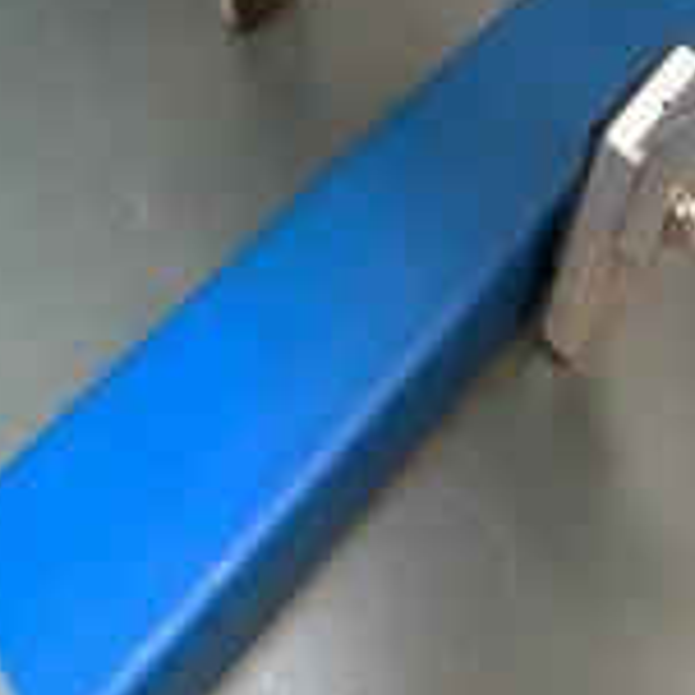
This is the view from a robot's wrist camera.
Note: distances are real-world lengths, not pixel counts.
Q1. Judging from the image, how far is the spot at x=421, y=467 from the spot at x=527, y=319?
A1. The segment joining the spot at x=421, y=467 and the spot at x=527, y=319 has a length of 30 mm.

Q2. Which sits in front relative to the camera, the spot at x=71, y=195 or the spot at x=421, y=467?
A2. Of the spot at x=71, y=195 and the spot at x=421, y=467, nearest the camera position is the spot at x=421, y=467.

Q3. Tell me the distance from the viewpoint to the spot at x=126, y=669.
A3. Relative to the camera, the spot at x=126, y=669 sits at a depth of 89 mm.

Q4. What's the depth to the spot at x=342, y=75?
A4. The image puts the spot at x=342, y=75 at a depth of 159 mm.

